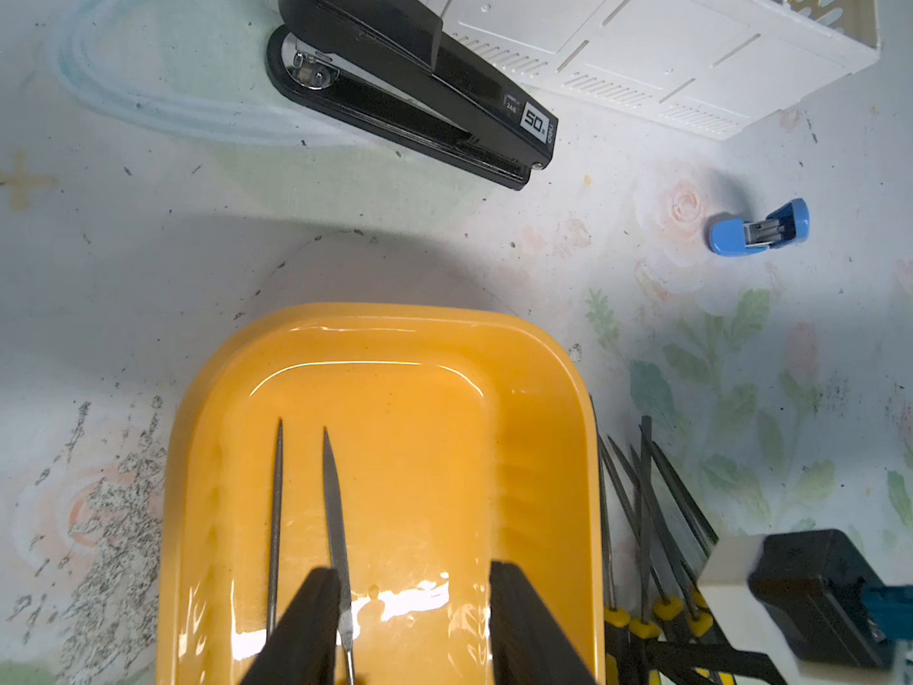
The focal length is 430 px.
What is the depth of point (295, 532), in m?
0.201
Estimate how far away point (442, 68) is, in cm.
19.3
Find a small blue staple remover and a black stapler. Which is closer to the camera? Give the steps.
Small blue staple remover: at (737, 237), depth ~ 30.7 cm
Black stapler: at (360, 55), depth ~ 18.3 cm
Depths: 18.3 < 30.7
Closer: black stapler
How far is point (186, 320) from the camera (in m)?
0.196
